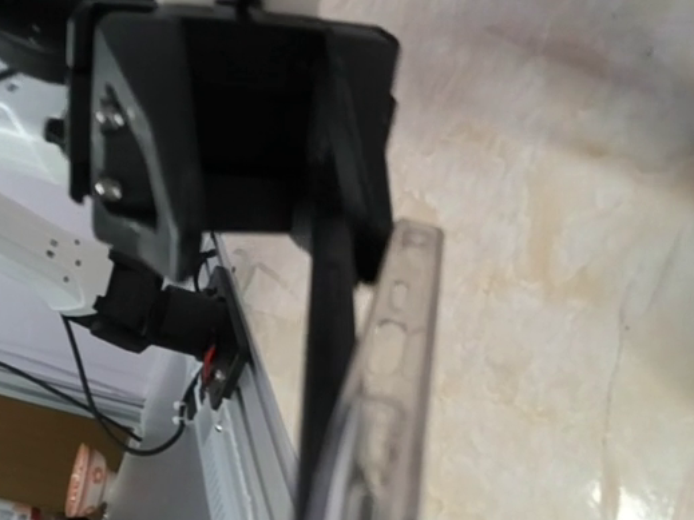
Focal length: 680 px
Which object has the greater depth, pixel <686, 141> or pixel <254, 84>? pixel <686, 141>
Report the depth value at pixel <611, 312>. around 0.239 m
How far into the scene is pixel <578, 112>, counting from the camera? around 0.290 m
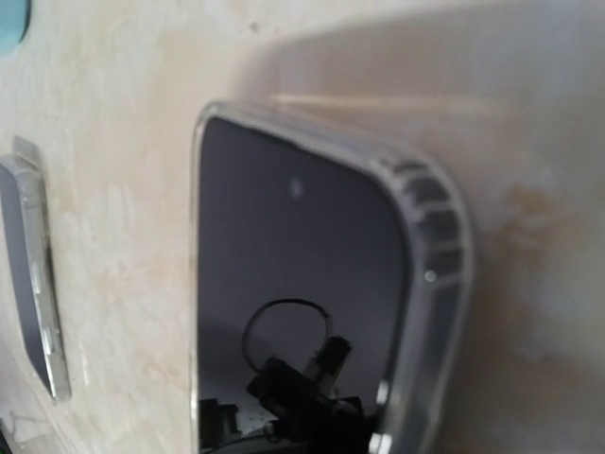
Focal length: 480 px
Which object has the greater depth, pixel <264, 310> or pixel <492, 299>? pixel <264, 310>
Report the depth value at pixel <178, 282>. around 0.147 m
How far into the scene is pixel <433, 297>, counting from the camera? around 0.073 m
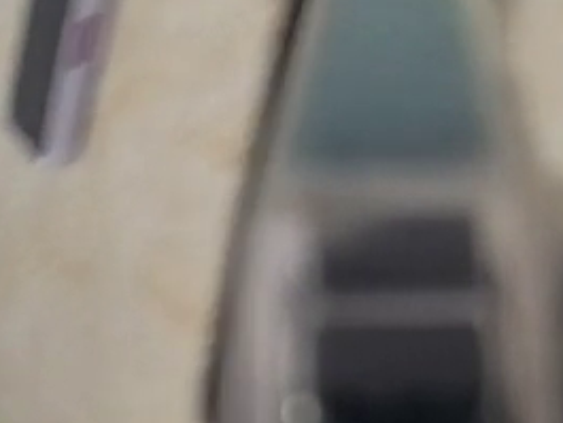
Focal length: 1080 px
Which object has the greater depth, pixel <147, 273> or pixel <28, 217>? pixel <28, 217>
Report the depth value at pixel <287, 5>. around 0.275 m
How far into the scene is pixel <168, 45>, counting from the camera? around 0.357 m
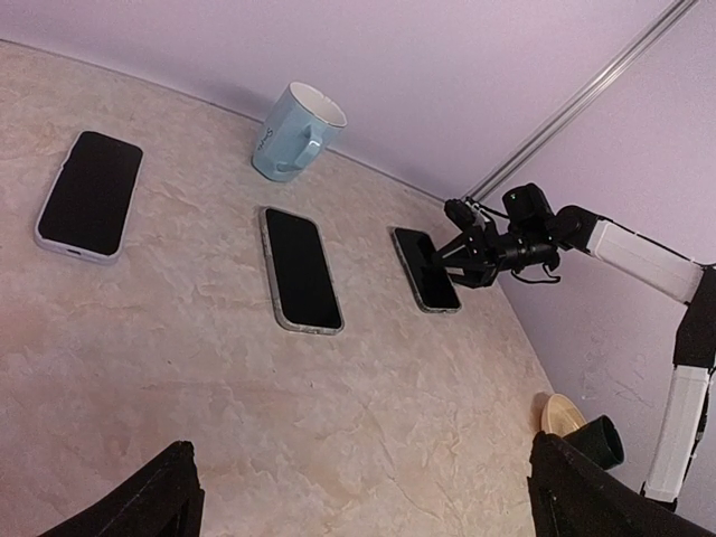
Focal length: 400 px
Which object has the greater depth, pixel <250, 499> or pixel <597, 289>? pixel <597, 289>
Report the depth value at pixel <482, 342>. around 0.590 m
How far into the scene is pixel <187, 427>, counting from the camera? around 0.238 m
